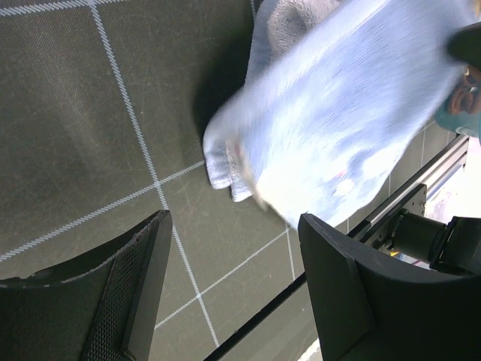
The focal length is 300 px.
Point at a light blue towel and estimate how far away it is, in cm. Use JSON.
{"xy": [348, 78], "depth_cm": 17.5}
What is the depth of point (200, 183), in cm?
22.1
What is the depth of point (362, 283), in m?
0.075
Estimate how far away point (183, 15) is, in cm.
18.1
